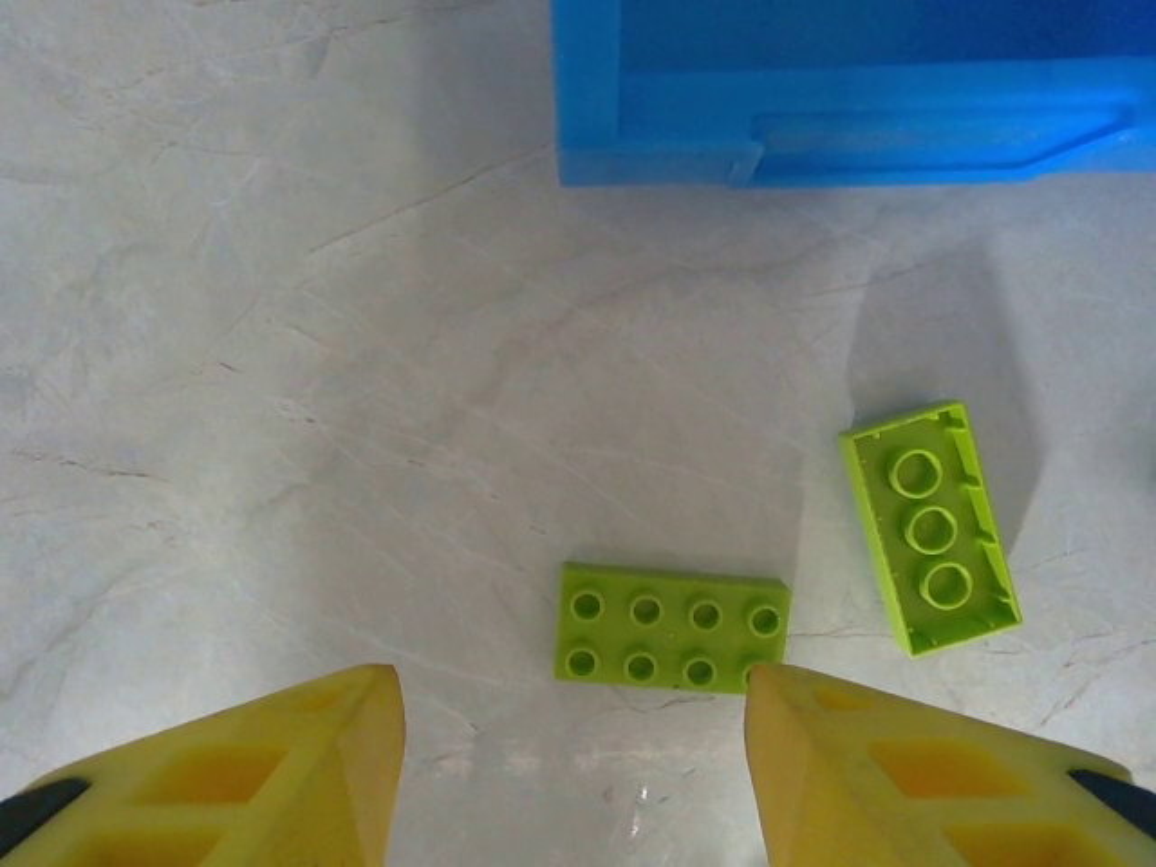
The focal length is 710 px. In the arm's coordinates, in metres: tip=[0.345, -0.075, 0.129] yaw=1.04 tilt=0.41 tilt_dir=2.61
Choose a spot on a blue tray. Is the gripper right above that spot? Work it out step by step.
Blue tray: pixel (680, 91)
Where the gripper would land: (569, 542)
Error right in the image ≈ 0.022 m
Error up in the image ≈ 0.101 m
Image right, in the arm's axes = (cos(yaw), sin(yaw)) = (cos(1.04), sin(1.04)) = (0.506, 0.862)
Image up, in the arm's axes = (-sin(yaw), cos(yaw)) = (-0.862, 0.506)
Move = error right × image right + error up × image up = 0.022 × (0.506, 0.862) + 0.101 × (-0.862, 0.506) = (-0.076, 0.070) m
Goal = tip + move = (0.345, -0.075) + (-0.076, 0.070) = (0.269, -0.005) m
Distance to move = √((-0.076)² + 0.070²) = 0.103 m
Lined up (within 0.02 m)? 0.103 ≥ 0.02, so no
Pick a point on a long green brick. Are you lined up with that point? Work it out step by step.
Long green brick: pixel (913, 465)
Where the gripper would land: (569, 542)
Error right in the image ≈ 0.092 m
Error up in the image ≈ 0.023 m
Image right, in the arm's axes = (cos(yaw), sin(yaw)) = (cos(1.04), sin(1.04)) = (0.506, 0.862)
Image up, in the arm's axes = (-sin(yaw), cos(yaw)) = (-0.862, 0.506)
Move = error right × image right + error up × image up = 0.092 × (0.506, 0.862) + 0.023 × (-0.862, 0.506) = (0.027, 0.091) m
Goal = tip + move = (0.345, -0.075) + (0.027, 0.091) = (0.372, 0.016) m
Distance to move = √(0.027² + 0.091²) = 0.095 m
Lined up (within 0.02 m)? 0.095 ≥ 0.02, so no
